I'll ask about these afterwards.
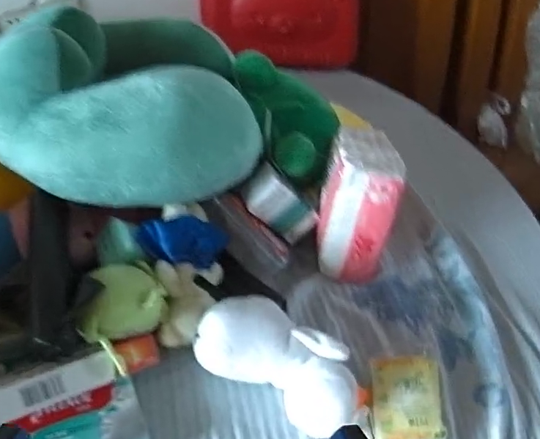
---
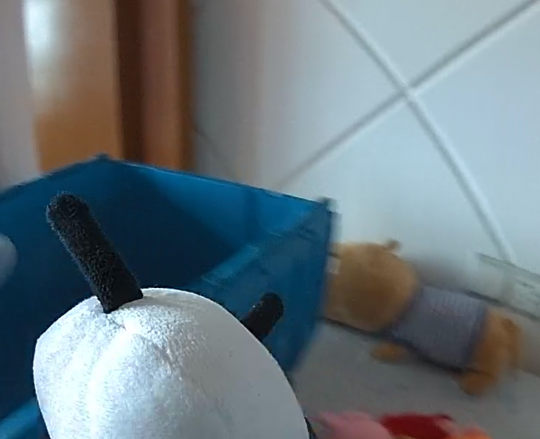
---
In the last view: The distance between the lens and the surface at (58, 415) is 2.9 in.
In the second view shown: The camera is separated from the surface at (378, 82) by 31.4 in.
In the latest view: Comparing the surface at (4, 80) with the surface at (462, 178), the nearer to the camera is the surface at (462, 178).
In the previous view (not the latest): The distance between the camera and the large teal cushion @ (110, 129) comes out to 11.1 in.
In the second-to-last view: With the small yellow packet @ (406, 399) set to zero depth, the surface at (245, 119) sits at 1.9 in.
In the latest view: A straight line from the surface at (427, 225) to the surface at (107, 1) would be 29.8 in long.
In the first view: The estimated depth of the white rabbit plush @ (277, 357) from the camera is 11.7 in.
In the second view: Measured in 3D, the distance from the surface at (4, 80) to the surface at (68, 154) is 22.0 in.
